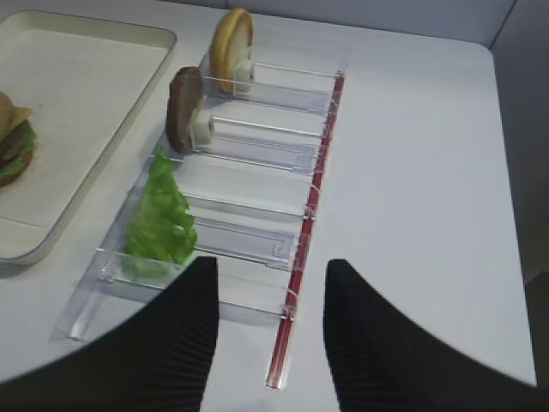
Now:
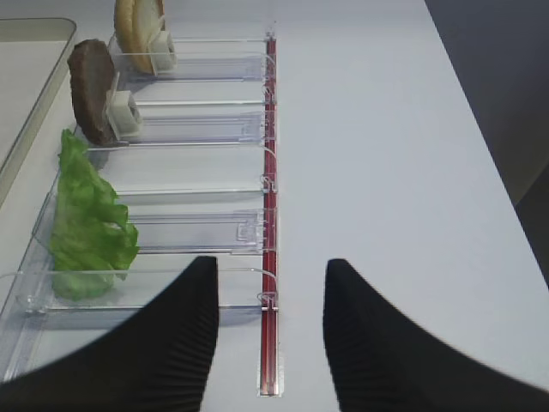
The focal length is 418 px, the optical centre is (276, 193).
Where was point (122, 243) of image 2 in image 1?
[183, 242]
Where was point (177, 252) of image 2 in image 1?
[223, 255]
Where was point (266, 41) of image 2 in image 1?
[335, 78]
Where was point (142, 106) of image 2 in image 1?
[218, 120]
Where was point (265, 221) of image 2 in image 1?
[299, 244]
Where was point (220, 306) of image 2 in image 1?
[248, 308]
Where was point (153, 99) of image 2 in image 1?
[228, 117]
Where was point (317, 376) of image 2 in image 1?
[314, 384]
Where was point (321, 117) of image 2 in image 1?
[368, 160]
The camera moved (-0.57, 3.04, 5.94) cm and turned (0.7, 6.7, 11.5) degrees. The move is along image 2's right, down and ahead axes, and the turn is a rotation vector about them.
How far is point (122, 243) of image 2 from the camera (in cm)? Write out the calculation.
Same point in image 1: (183, 242)
Lens distortion: small
Corrected for the turn = (183, 242) rotated by (-0.7, -6.7, -11.5) degrees = (143, 272)
Shift in y = 272 − 243 = 29 px
Pixels from centre = 272 − 193 = 79 px
Depth = (focal length × move down − pixels from centre × move ahead) ÷ shift = (418 × 3.04 − 79 × 5.94) ÷ 29 = (1270.72 − 469.26) ÷ 29 = 801.46 ÷ 29 = 27.6 cm
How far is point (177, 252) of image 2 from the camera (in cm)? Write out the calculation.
Same point in image 1: (223, 255)
Lens distortion: small
Corrected for the turn = (223, 255) rotated by (-0.7, -6.7, -11.5) degrees = (187, 276)
Shift in y = 276 − 252 = 24 px
Pixels from centre = 276 − 193 = 83 px
Depth = (focal length × move down − pixels from centre × move ahead) ÷ shift = (418 × 3.04 − 83 × 5.94) ÷ 24 = (1270.72 − 493.02) ÷ 24 = 777.7 ÷ 24 = 32.4 cm
